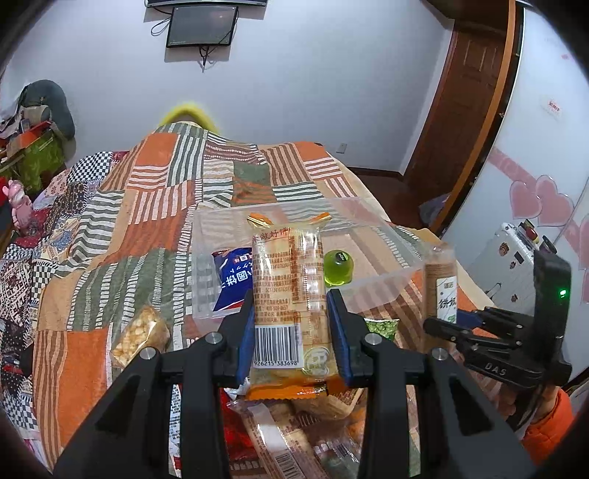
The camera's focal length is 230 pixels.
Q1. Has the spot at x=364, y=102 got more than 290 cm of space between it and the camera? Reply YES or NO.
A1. NO

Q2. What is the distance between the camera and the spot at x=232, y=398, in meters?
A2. 0.157 m

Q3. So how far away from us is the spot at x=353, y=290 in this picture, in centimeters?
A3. 21.3 cm

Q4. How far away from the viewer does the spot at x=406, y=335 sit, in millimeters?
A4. 241 mm

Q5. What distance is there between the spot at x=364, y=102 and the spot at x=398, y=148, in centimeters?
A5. 70.8 cm

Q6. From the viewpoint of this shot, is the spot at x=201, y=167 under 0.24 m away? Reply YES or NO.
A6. NO

